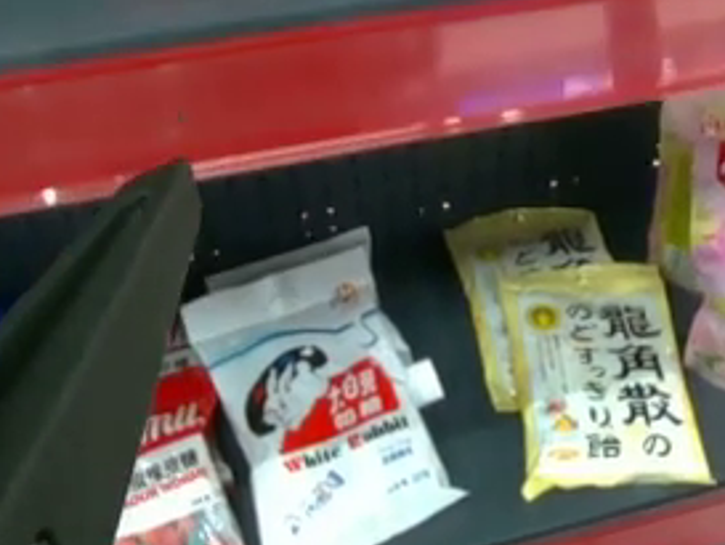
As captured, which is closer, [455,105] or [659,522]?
[455,105]

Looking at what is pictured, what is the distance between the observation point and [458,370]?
665 millimetres

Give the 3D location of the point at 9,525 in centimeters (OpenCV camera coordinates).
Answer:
(-3.0, 2.1, 7.9)

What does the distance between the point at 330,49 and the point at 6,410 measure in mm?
195

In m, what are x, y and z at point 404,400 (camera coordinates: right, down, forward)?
(0.032, 0.090, 0.615)

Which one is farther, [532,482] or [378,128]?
[532,482]

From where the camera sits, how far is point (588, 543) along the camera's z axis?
586mm

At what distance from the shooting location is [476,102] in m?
0.28

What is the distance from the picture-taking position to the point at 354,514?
0.59 metres

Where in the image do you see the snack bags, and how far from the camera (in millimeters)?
(596, 365), 631 millimeters

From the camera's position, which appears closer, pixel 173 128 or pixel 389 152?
pixel 173 128

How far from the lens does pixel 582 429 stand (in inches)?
23.61

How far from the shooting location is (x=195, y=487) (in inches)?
23.22

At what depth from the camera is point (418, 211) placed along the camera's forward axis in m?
0.74

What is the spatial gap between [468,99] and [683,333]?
45.4 centimetres

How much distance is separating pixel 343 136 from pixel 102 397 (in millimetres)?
186

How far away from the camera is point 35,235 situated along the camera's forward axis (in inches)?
27.14

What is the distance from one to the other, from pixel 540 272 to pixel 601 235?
0.08 m
